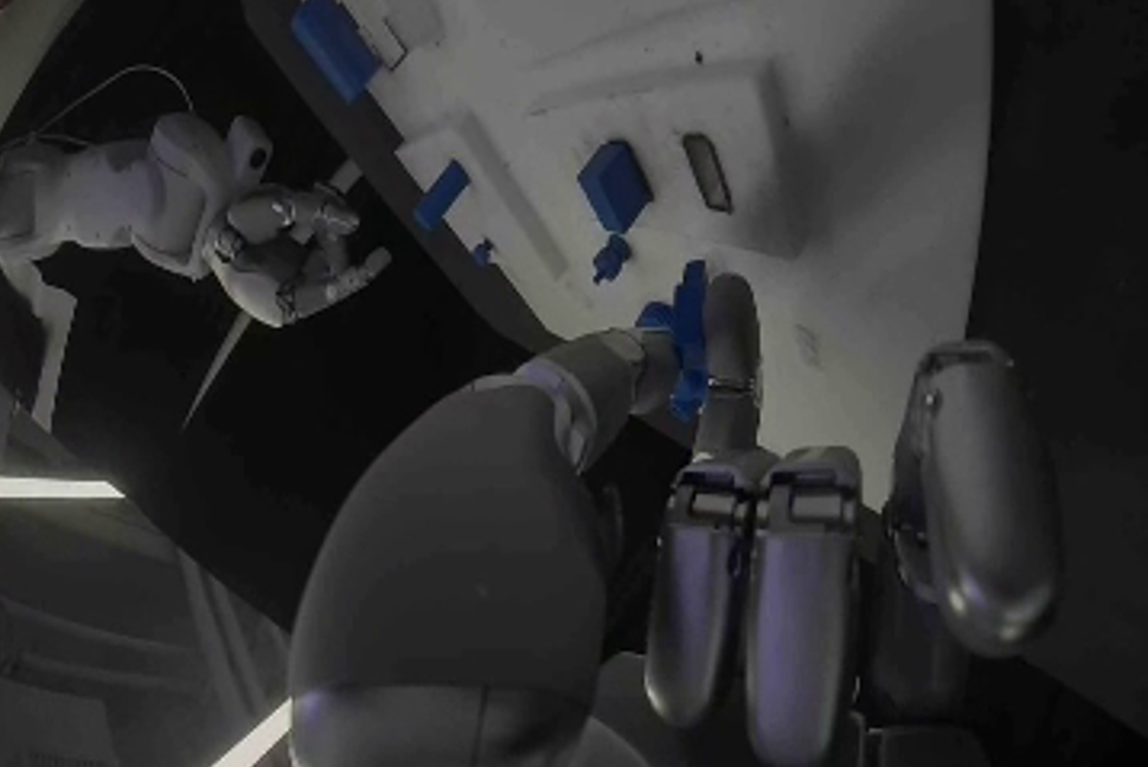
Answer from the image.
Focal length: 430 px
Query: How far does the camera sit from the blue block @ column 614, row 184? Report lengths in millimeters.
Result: 139 mm
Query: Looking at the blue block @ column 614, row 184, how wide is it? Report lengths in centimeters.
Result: 2.1 cm
